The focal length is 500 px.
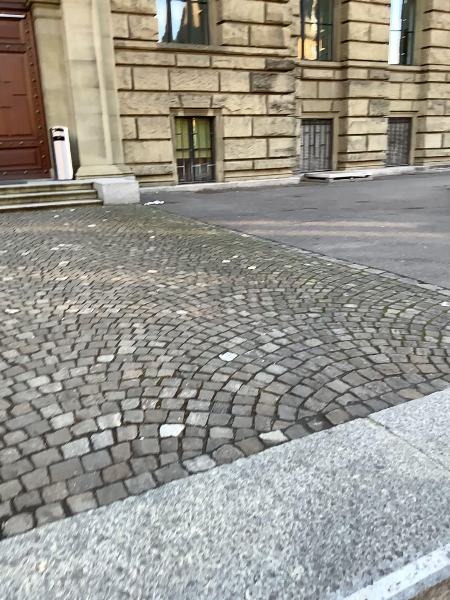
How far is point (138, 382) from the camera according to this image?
235cm

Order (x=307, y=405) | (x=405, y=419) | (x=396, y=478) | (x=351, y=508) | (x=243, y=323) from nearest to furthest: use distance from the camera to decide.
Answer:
(x=351, y=508)
(x=396, y=478)
(x=405, y=419)
(x=307, y=405)
(x=243, y=323)

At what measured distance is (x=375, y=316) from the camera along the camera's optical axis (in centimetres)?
310

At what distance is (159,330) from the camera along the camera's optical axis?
2.96 metres

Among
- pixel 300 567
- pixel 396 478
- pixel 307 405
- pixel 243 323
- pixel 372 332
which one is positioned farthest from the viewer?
pixel 243 323

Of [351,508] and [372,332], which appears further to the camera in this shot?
[372,332]

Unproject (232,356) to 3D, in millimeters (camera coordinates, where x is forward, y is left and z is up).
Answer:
(2605, -42, -330)

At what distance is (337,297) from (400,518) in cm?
214

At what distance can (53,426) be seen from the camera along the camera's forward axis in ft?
6.58

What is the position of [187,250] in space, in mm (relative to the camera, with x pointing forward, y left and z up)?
(4934, 363, 424)

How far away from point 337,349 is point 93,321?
1.51m

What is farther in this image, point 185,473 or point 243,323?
point 243,323

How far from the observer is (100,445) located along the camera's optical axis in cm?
188

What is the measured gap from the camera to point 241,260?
15.0 ft

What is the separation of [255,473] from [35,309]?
224cm

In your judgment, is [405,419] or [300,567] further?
[405,419]

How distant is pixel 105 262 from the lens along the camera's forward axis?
4562 millimetres

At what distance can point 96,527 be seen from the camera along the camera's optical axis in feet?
4.83

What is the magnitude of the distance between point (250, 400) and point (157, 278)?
6.75 feet

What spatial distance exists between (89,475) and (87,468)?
0.14ft

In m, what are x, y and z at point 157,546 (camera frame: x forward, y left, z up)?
(1.40, 0.19, -0.71)

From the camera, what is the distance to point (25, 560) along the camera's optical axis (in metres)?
1.36

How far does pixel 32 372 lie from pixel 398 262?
3159mm
